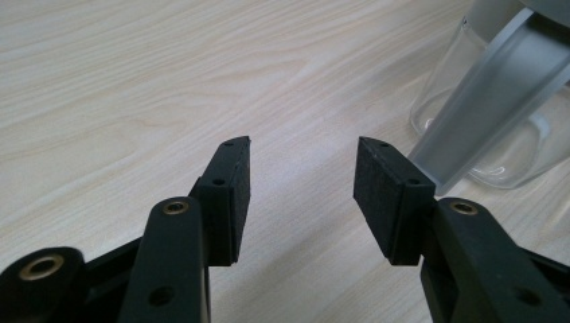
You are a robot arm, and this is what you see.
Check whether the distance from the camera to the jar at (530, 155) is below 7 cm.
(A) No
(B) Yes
A
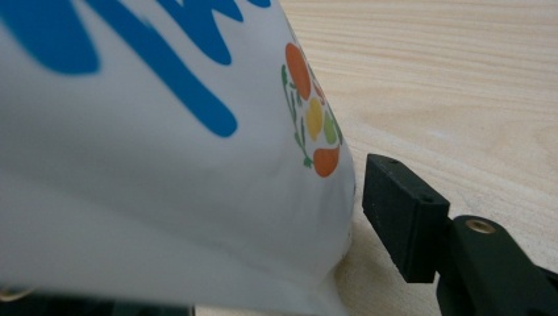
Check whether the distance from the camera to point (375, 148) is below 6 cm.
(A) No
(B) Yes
A
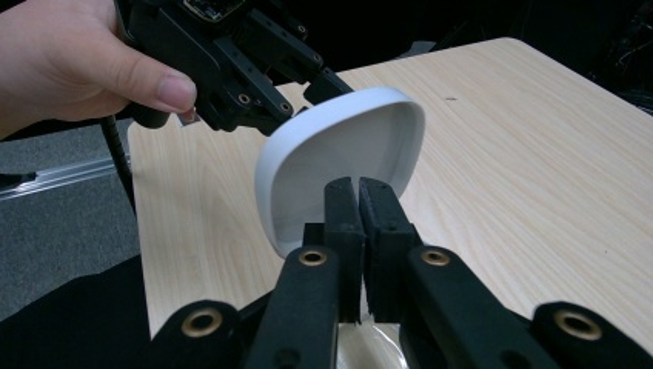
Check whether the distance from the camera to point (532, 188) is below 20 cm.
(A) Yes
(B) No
B
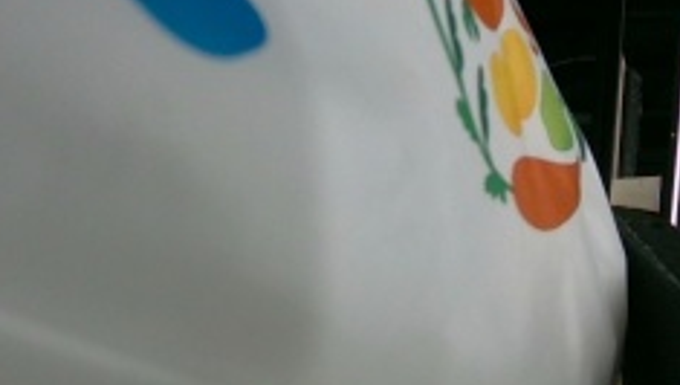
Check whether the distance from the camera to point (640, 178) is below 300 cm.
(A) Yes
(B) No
A
